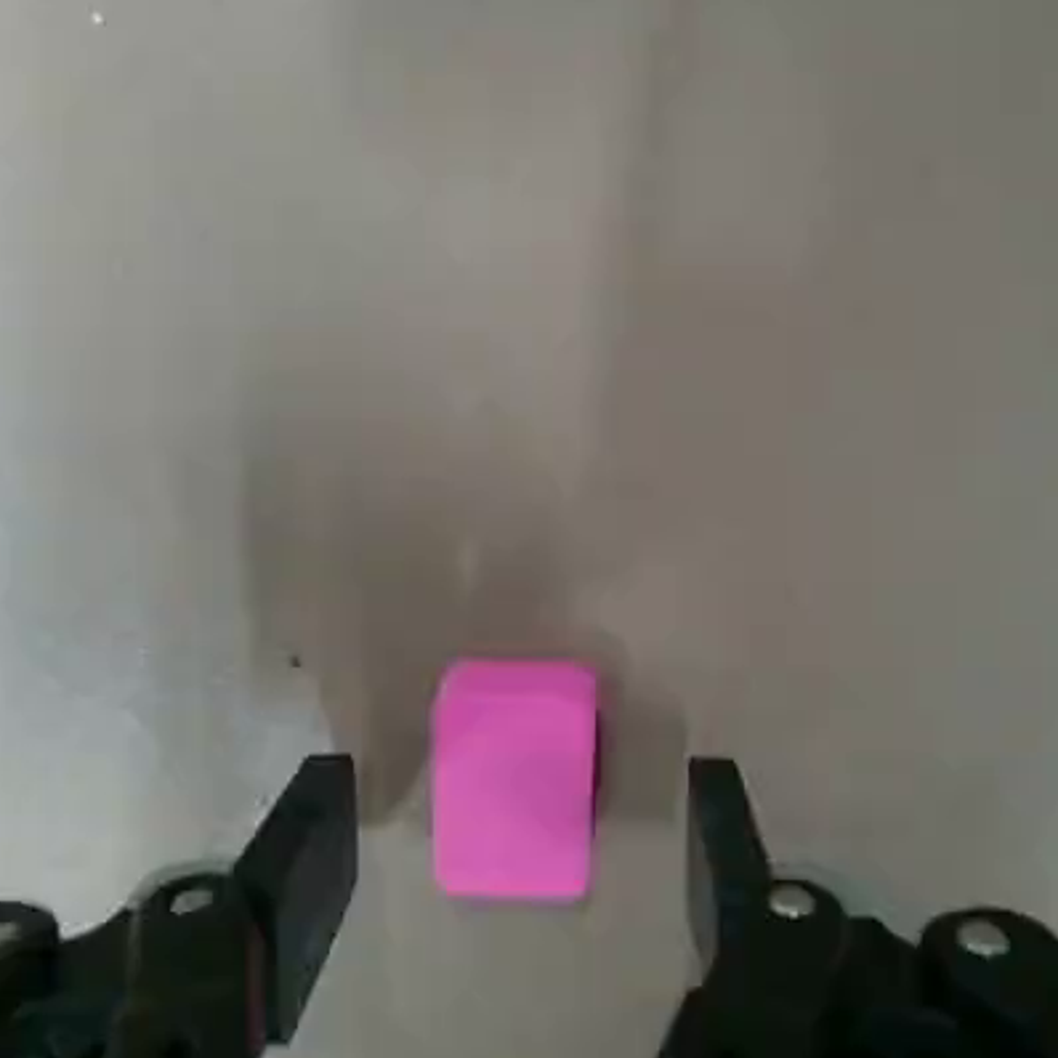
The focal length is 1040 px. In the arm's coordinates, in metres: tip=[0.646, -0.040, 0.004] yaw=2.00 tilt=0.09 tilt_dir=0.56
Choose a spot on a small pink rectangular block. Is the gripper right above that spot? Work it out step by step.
Small pink rectangular block: pixel (511, 721)
Going straight down, the gripper lands at: (523, 803)
Gap right in the image: about -0.001 m
Gap up in the image: about 0.016 m
Image right, in the arm's axes = (cos(yaw), sin(yaw)) = (cos(2.00), sin(2.00)) = (-0.416, 0.909)
Image up, in the arm's axes = (-sin(yaw), cos(yaw)) = (-0.909, -0.416)
Move = gap right * image right + gap up * image up = -0.001 * (-0.416, 0.909) + 0.016 * (-0.909, -0.416) = (-0.014, -0.008) m
Goal = tip + move = (0.646, -0.040) + (-0.014, -0.008) = (0.632, -0.048) m
Distance to move = sqrt((-0.014)^2 + (-0.008)^2) = 0.016 m
Lined up (within 0.02 m)? 0.016 < 0.02, so yes
